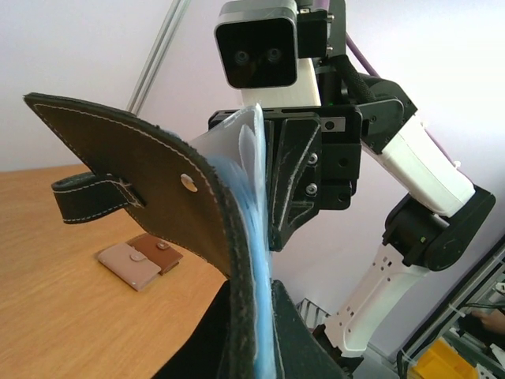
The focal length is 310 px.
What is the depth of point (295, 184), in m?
0.159
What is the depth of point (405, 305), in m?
0.798
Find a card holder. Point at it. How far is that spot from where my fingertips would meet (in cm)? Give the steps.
Where the fingertips would meet: pixel (252, 296), depth ≈ 9.5 cm
Card holder: pixel (127, 262), depth ≈ 61.2 cm
Forward = object depth - fingertip depth = 61.2 - 9.5 = 51.7 cm
Right of the fingertips ≈ -24.5 cm
Down from the fingertips ≈ 11.6 cm
Straight-line distance = √(forward² + right² + down²) = √(51.7² + (-24.5)² + 11.6²) = 58.4 cm
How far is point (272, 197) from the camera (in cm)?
15.1
